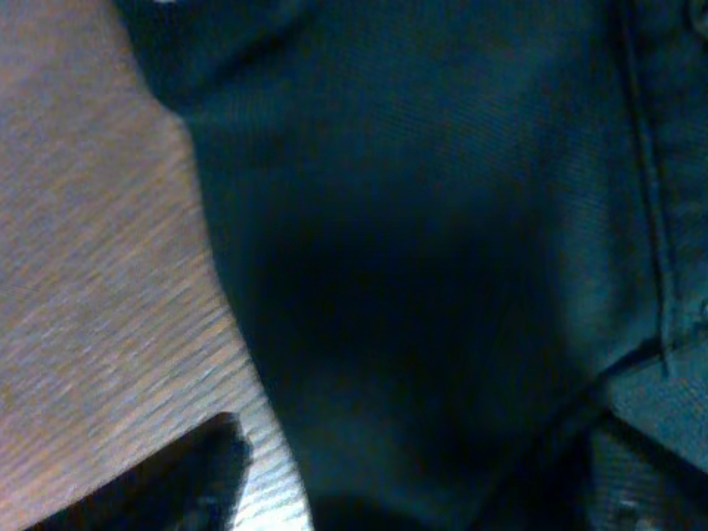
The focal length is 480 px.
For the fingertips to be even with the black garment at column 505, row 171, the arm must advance 1.1 cm.
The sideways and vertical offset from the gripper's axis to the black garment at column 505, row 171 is 1.6 cm right and 5.1 cm up.
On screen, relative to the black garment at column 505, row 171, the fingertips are lower.
